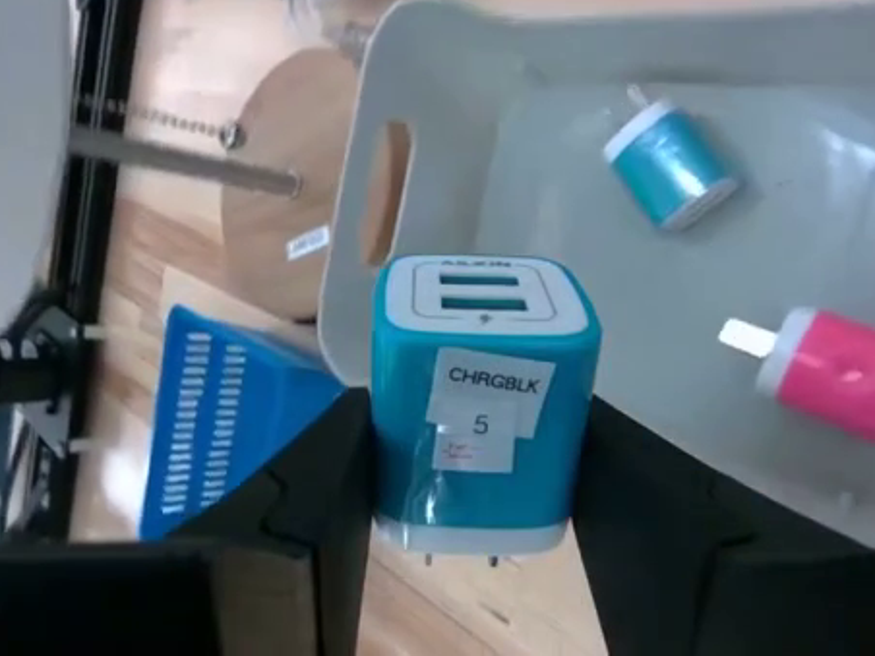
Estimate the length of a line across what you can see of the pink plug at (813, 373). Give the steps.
Actual size ≈ 2.8 cm
Opposite edges: (799, 408), (838, 316)
Size in pixels = √((838 - 799)² + (408 - 316)²) = 100 px
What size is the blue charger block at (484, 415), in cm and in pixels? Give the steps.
Actual size ≈ 4.5 cm
Opposite edges: (480, 554), (489, 258)
Size in pixels = √((489 - 480)² + (554 - 258)²) = 296 px
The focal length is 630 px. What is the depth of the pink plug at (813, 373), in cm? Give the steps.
Depth = focal length × actual size / size in pixels = 630 × 2.8 / 100 = 17.6 cm
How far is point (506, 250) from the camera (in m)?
0.28
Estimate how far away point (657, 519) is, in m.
0.07
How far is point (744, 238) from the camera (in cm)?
21.5
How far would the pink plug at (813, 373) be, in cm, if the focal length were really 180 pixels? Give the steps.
Depth = focal length × actual size / size in pixels = 180 × 2.8 / 100 = 5.0 cm
